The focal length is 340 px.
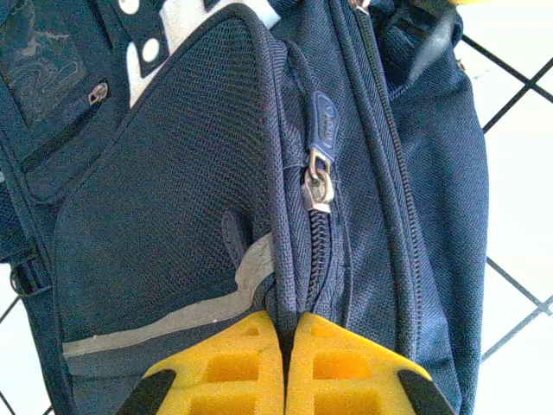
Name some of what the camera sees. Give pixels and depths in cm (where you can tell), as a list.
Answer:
- backpack (174,216): 14.1 cm
- dull grey strip (174,316): 14.2 cm
- coarser mesh panel (147,164)

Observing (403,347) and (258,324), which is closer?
(258,324)

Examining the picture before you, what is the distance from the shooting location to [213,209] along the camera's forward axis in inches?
4.96

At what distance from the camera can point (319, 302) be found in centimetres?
9.9

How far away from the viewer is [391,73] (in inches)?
6.45

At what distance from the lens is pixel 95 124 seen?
0.231 metres

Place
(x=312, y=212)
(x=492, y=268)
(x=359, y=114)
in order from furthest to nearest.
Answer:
(x=492, y=268) > (x=359, y=114) > (x=312, y=212)

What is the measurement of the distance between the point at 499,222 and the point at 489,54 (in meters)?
0.111

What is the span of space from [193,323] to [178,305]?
1.3 centimetres

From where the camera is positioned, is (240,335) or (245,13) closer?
(240,335)

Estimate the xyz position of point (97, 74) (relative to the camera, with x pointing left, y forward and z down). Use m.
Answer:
(0.123, 0.234, -0.093)

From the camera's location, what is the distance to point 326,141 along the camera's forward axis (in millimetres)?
116

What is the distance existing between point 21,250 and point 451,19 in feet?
1.069

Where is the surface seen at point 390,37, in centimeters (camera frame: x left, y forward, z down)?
(-5.5, 16.1, -8.2)

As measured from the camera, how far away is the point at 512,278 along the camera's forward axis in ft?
0.708

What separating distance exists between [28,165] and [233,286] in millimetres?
226

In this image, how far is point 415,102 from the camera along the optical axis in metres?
0.169

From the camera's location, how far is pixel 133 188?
0.526ft
